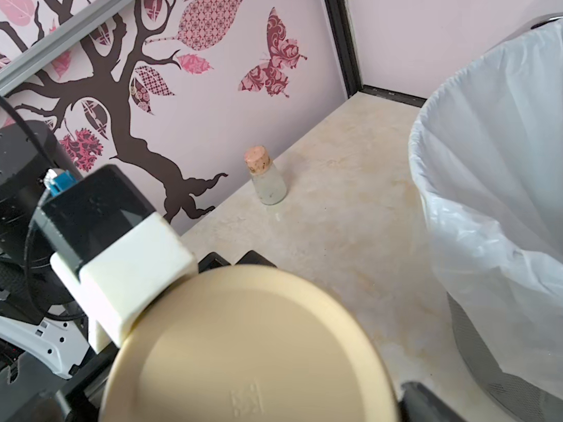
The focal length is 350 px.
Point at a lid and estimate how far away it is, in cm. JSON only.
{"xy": [251, 394], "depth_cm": 9.4}
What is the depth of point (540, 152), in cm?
33.2
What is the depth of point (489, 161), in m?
0.32
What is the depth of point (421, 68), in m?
0.71
